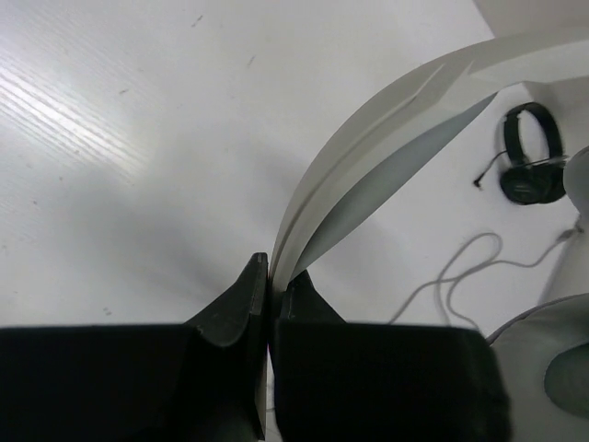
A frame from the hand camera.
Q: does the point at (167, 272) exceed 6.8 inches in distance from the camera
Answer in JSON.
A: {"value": true}
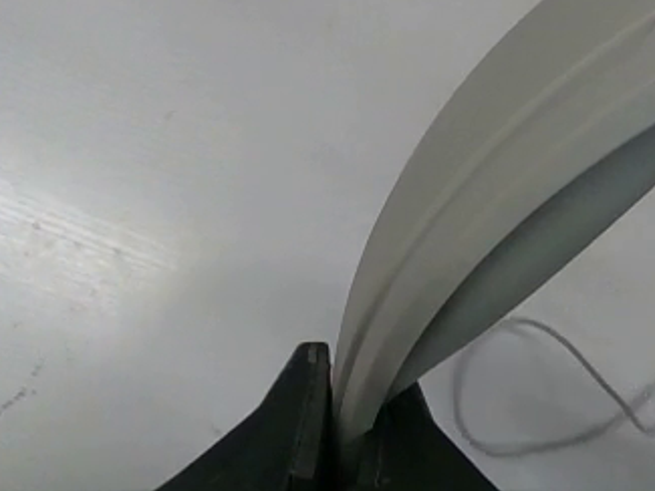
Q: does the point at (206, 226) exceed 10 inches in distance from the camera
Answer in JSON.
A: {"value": true}
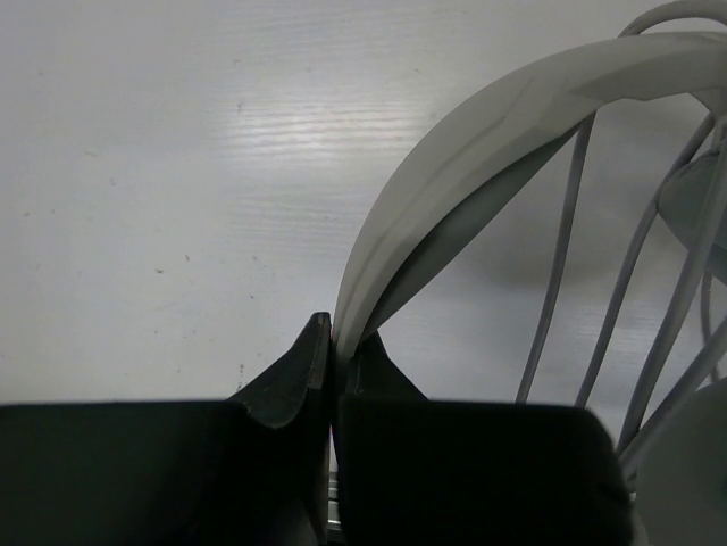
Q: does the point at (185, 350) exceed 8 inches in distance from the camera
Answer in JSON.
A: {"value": true}
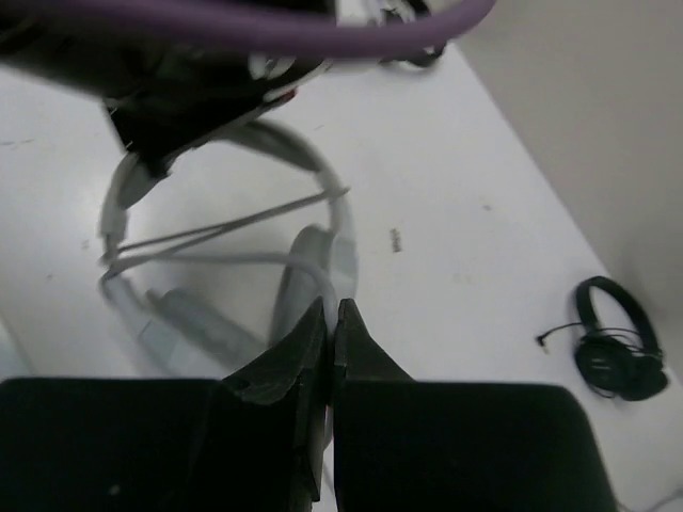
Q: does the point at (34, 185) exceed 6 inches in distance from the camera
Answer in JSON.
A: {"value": true}
